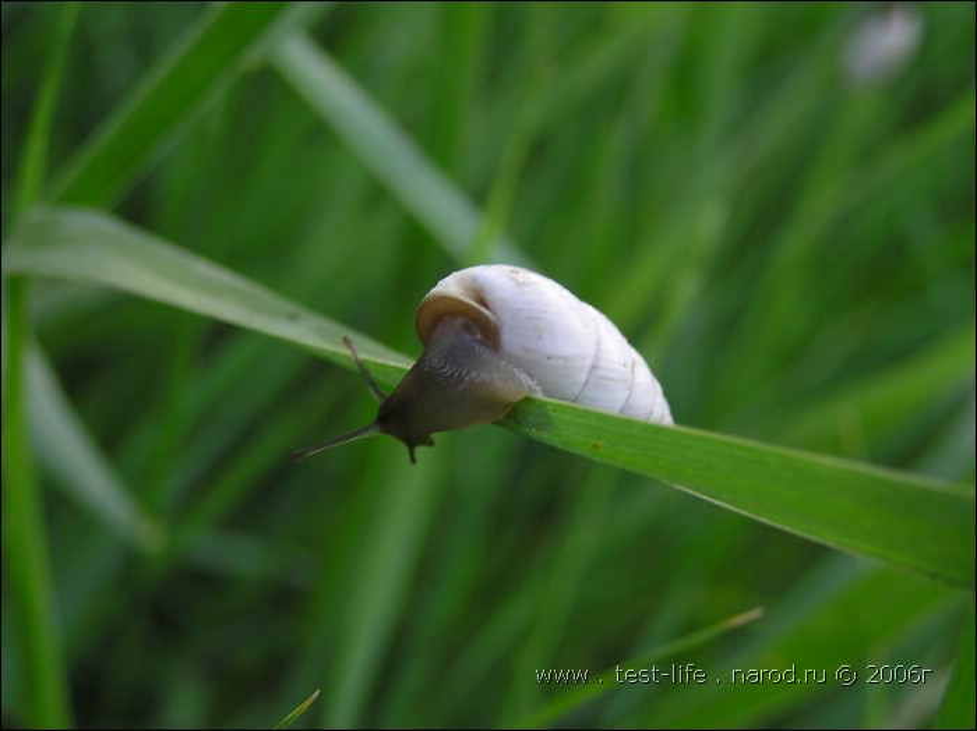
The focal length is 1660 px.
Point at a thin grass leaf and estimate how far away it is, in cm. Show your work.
Location: (612, 440)
Edge pixels: (18, 230), (967, 551)
Span in pixels = sqrt((967 - 18)**2 + (551 - 230)**2) = 1002 px
True span ~ 7.4 cm
Distance = focal length * true span / span in pixels = 1660 * 7.4 / 1002 = 12.3 cm
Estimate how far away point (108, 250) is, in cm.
16.0
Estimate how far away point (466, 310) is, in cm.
15.2
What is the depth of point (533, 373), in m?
0.149
